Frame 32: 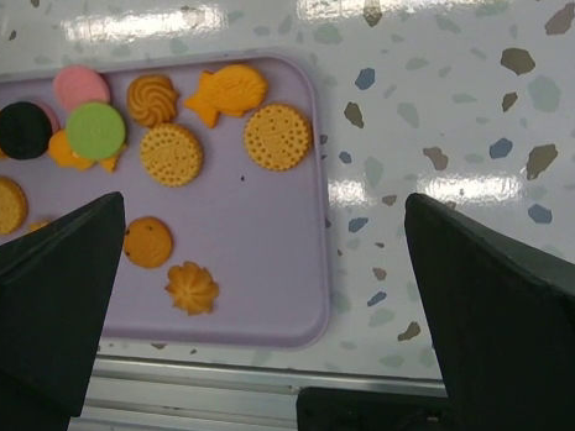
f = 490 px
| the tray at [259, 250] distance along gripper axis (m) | 0.092 |
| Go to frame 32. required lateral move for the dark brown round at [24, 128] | left |
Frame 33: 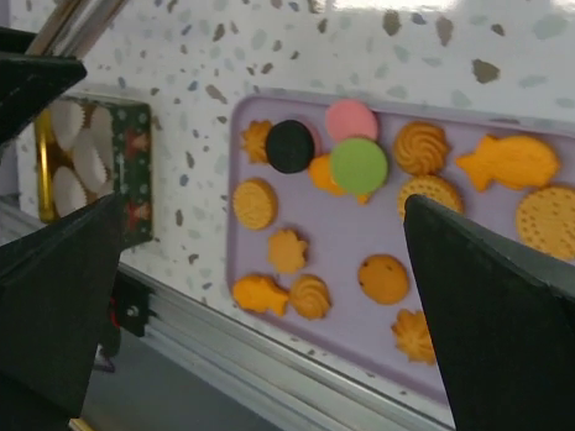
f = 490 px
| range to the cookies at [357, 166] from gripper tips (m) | 0.233 |
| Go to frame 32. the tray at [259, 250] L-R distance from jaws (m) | left 0.006 |
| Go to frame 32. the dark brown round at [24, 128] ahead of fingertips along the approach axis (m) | 0.169 |
